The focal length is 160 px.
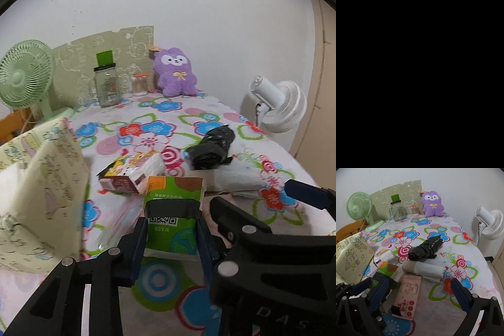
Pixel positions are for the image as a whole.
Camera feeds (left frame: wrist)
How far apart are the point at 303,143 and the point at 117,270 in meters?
1.341

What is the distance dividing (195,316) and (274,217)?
0.455ft

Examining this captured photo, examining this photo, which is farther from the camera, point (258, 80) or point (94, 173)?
point (258, 80)

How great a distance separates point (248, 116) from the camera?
0.796 meters

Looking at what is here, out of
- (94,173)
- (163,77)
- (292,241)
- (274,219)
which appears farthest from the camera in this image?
(163,77)

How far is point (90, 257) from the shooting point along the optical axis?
12.7cm

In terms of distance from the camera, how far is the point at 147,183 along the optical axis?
13.5 centimetres

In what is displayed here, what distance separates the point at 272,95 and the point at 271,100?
0.024 meters

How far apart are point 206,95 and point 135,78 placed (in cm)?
25.0

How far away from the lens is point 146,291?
10.5 centimetres

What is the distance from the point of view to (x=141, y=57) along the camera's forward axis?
1.636 feet

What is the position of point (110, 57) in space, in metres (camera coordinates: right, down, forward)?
(-0.174, -0.342, 0.375)

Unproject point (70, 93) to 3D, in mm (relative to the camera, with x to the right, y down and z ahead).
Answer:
(-386, -305, 499)

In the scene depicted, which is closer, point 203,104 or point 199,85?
point 203,104

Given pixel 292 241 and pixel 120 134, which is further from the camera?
pixel 120 134

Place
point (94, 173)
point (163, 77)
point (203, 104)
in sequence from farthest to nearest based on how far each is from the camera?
1. point (163, 77)
2. point (203, 104)
3. point (94, 173)

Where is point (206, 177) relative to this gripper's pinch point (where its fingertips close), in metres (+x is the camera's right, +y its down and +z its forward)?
(0.044, -0.034, 0.055)

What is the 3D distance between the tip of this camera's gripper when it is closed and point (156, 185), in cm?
3.3

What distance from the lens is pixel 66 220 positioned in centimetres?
11.7

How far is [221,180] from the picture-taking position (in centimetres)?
17.9

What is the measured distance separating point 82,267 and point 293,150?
4.654 feet

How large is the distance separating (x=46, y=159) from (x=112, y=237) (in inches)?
3.59

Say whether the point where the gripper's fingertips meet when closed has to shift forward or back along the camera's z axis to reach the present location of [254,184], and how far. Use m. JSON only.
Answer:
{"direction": "forward", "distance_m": 0.044}

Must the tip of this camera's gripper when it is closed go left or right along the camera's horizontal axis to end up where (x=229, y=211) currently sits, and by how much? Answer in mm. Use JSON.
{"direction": "right", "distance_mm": 36}

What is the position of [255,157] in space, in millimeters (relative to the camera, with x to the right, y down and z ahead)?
(143, -19, 234)

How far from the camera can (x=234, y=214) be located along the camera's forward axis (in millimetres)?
84

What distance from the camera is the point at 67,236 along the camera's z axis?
0.363ft
